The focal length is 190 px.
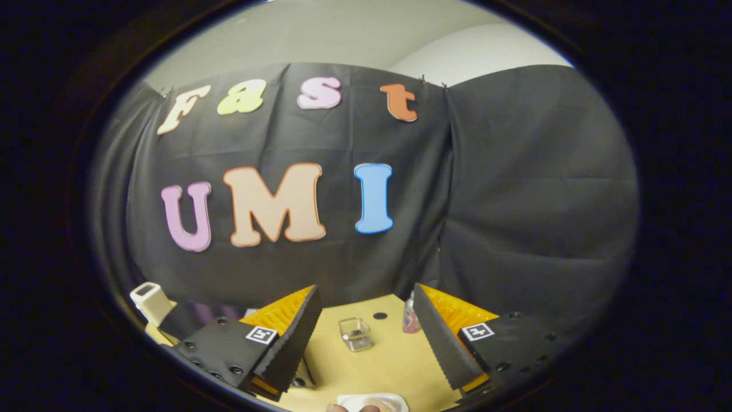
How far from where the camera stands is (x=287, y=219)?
60.9 cm

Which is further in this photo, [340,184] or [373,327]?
[340,184]

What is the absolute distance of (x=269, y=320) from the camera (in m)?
0.077

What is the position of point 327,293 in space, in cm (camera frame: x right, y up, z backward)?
(-17.0, -36.7, -67.7)

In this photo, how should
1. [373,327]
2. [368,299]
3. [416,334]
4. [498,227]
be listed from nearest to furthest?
[416,334] → [373,327] → [498,227] → [368,299]

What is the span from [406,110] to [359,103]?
0.772 ft

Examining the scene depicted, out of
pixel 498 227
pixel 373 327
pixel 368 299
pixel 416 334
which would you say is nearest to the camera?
pixel 416 334

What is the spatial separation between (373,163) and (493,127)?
1.906 ft

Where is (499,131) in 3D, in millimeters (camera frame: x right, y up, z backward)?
(551, 399, -583)

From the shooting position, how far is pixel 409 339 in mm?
441

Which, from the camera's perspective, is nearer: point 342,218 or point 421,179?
point 342,218

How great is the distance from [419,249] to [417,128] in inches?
26.22

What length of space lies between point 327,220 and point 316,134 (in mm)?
378

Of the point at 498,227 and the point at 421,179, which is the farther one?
the point at 421,179

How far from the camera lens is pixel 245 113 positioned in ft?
1.698

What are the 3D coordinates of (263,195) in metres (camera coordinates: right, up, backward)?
(-0.365, 0.069, -0.569)

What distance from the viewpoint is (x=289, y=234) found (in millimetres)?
612

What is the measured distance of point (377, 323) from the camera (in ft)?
1.810

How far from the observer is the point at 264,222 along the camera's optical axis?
1.887 feet

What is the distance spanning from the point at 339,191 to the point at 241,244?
1.413 feet

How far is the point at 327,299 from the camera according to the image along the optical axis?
67.5 cm

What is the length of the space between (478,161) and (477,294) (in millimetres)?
680

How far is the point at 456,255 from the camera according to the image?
0.802m
